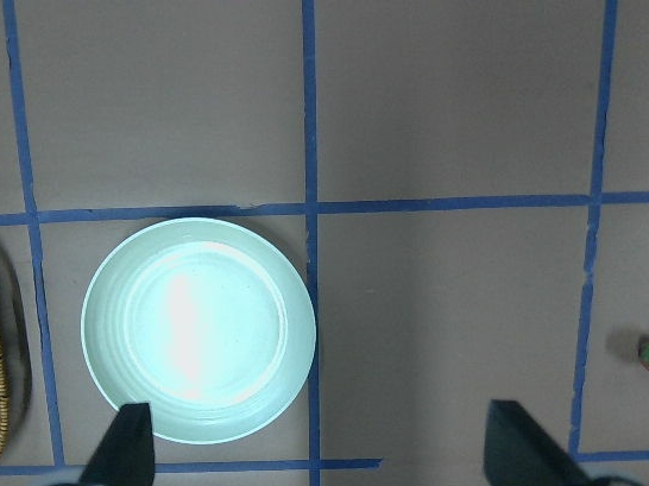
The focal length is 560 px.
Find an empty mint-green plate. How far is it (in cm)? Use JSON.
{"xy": [200, 329], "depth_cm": 48.8}
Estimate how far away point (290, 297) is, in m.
0.473
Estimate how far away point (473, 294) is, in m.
0.486
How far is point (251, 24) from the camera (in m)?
0.443
